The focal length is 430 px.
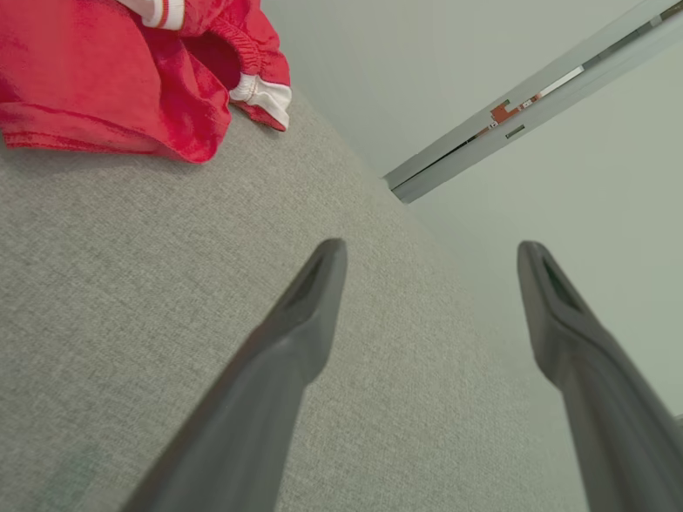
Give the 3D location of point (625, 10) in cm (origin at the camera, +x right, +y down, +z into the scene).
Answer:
(40.5, -35.6, 52.2)

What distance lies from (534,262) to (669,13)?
2.294ft

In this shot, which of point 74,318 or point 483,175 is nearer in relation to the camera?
point 74,318

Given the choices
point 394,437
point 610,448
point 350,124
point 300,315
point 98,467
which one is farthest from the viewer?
point 350,124

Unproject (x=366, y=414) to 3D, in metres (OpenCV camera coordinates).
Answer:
(0.016, 0.097, 0.266)

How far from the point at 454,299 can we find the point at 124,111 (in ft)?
1.100

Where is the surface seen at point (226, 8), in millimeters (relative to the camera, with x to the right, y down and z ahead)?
(-77, -168, 292)

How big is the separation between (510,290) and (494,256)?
0.096 meters

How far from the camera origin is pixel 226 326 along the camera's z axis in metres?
0.226

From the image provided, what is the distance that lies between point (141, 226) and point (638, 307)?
0.982 metres

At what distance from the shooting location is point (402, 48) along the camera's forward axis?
629 mm

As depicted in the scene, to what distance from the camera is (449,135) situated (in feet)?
2.301

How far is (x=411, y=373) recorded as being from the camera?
12.44 inches

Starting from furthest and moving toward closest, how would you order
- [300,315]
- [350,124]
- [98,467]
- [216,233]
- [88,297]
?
1. [350,124]
2. [216,233]
3. [88,297]
4. [98,467]
5. [300,315]

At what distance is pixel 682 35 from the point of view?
1.718ft

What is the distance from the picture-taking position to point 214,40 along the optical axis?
0.935ft

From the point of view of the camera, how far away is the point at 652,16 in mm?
517

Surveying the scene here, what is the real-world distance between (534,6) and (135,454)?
0.674 metres

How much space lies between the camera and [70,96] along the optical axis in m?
0.188

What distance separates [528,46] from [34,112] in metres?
0.626

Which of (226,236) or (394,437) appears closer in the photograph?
(226,236)

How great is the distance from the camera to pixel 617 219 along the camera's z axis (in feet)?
2.386

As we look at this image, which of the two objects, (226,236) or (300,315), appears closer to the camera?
(300,315)
